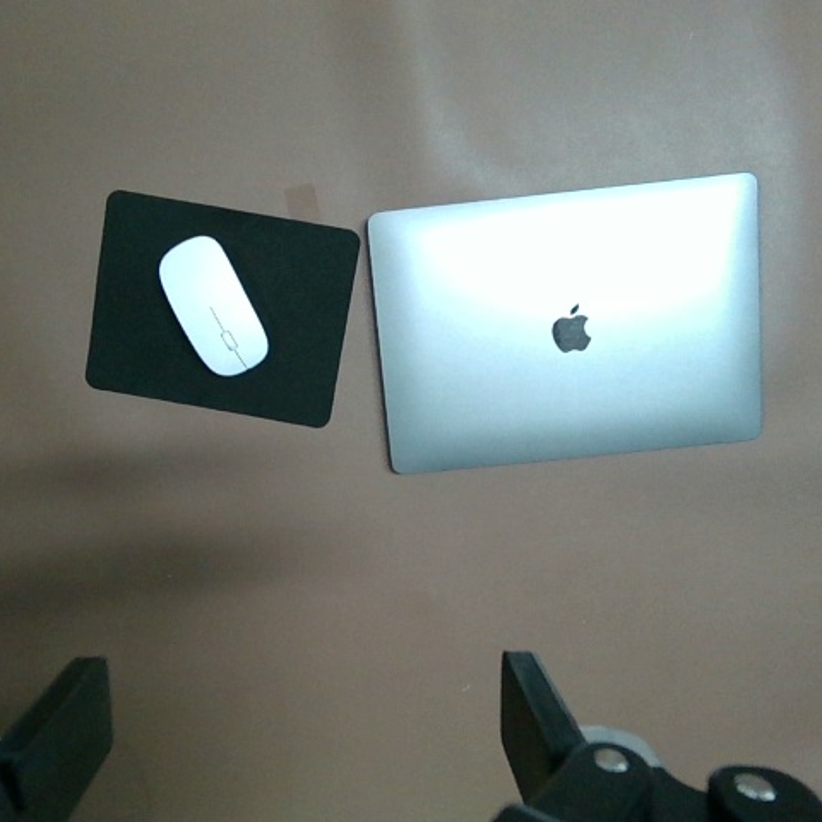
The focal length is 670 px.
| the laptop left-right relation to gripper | Right. |
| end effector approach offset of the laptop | 37.1 cm. |
